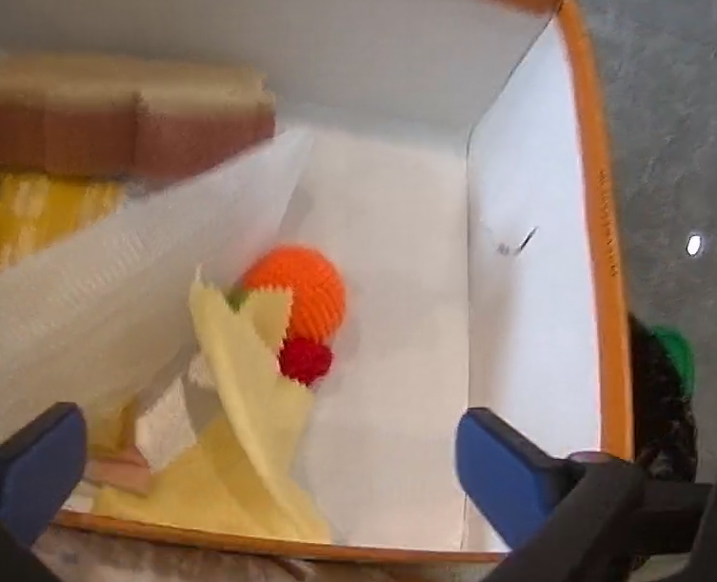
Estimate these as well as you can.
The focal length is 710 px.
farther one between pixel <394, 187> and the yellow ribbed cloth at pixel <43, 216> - Pixel <394, 187>
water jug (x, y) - No water jug visible
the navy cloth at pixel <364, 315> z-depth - Can't see any navy cloth
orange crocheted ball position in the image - <300, 288>
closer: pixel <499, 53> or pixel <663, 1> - Pixel <499, 53>
